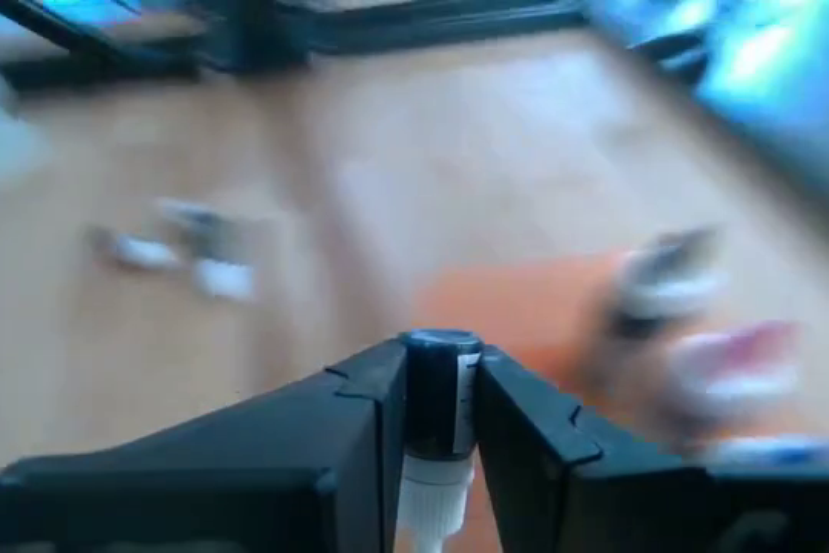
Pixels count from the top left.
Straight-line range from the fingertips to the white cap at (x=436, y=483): 1.0 in.
